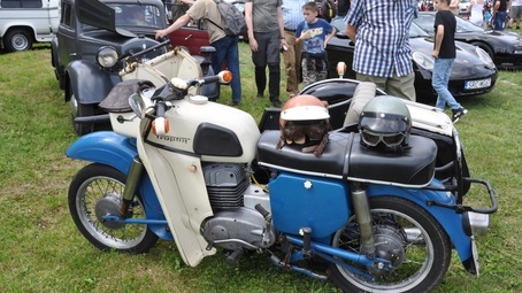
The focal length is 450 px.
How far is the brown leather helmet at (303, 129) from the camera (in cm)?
236.1
